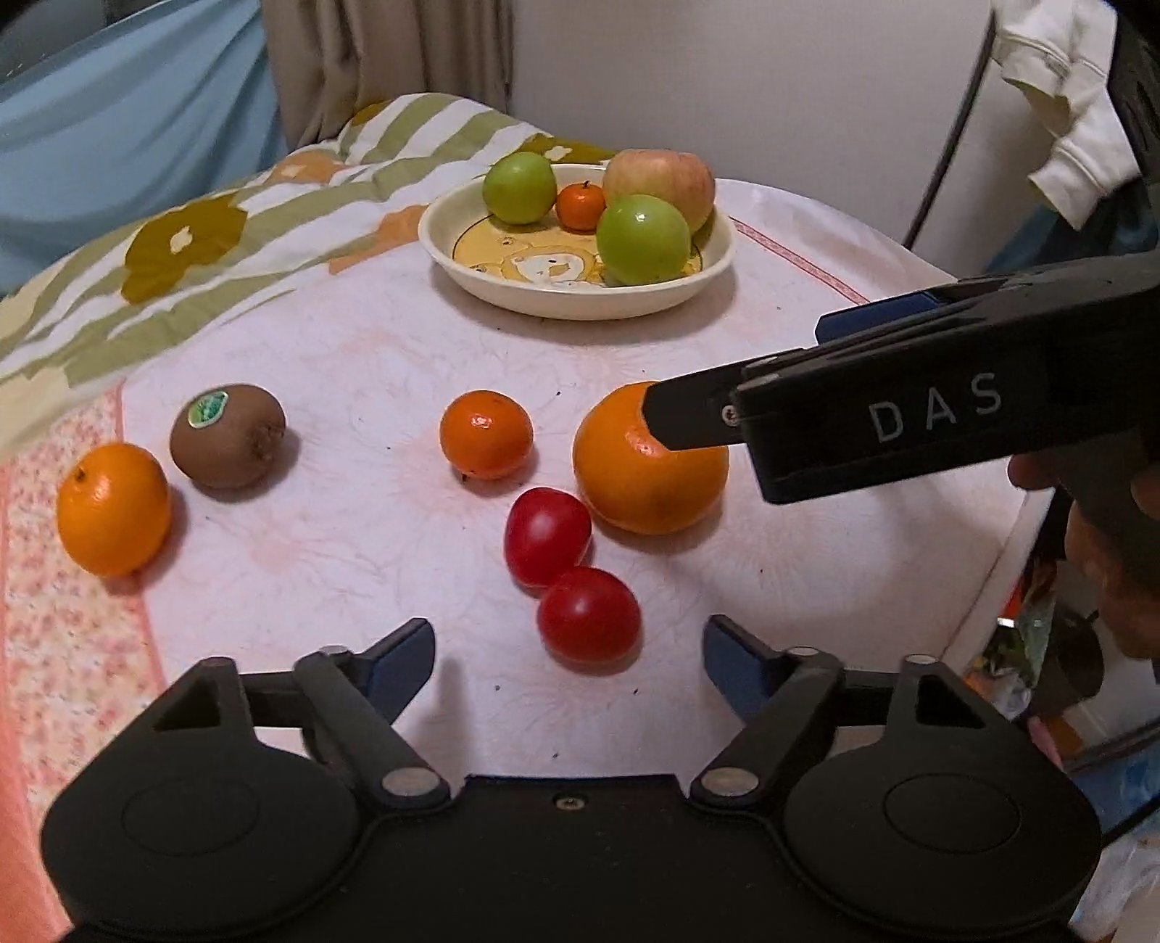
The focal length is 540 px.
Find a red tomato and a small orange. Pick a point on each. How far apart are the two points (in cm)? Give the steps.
Red tomato: at (589, 616), depth ≈ 16.3 cm
Small orange: at (114, 512), depth ≈ 16.3 cm
Gap in the image plane ≈ 19.4 cm
Depth gap = 16.3 - 16.3 = 0.0 cm
Straight-line distance = √(gap in the image plane² + depth gap²) = √(19.4² + 0.0²) = 19.4 cm
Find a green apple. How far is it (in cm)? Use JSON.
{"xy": [521, 185], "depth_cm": 31.7}
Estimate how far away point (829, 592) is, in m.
0.196
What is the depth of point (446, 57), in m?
1.045
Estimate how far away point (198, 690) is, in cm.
7.8
